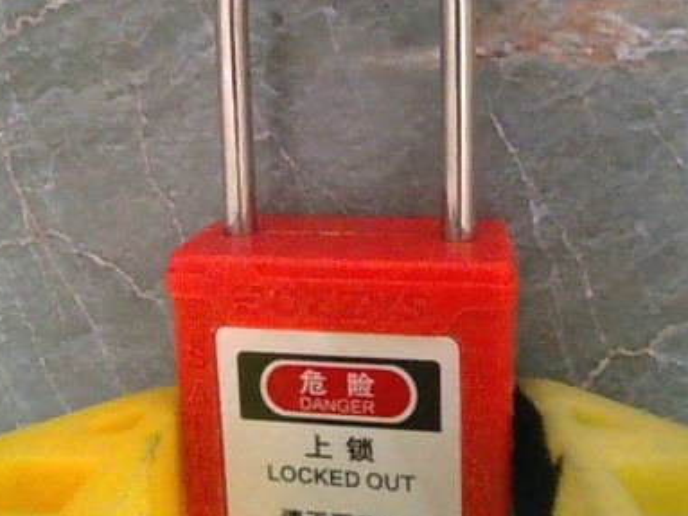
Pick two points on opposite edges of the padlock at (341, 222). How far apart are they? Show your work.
Real span ~ 3.4 cm
Edges: (220, 222), (504, 224)
Span in the image = sqrt((504 - 220)**2 + (224 - 222)**2) = 284 px
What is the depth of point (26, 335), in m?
0.108
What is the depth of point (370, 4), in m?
0.090
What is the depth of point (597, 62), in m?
0.086
